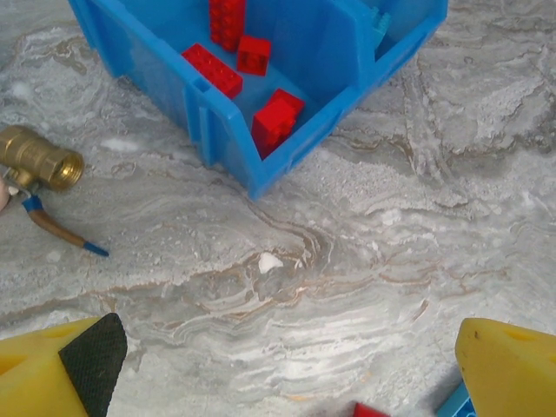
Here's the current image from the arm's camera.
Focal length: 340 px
Which way does the red lego at [227, 80] slide in the picture if it's pulled away from the blue lego at [458, 403], right or left? Answer: left
Looking from the bottom of the picture upward, is the blue lego at [458, 403] seen later than the red lego at [227, 80]? Answer: no
If the blue lego at [458, 403] is going to bump into the red lego at [227, 80] by moving sideways, it has to move which way in the picture, right or left? Answer: left
